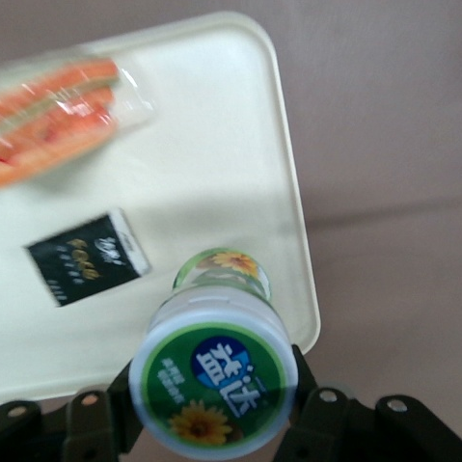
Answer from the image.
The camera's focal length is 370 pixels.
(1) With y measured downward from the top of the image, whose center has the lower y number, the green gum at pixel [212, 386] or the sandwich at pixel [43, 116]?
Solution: the sandwich
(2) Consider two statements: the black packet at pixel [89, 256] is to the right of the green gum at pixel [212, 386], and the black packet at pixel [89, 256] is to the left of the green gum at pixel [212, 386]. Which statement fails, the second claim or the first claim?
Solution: the first claim
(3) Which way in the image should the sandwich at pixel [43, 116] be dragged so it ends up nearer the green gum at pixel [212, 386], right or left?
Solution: right
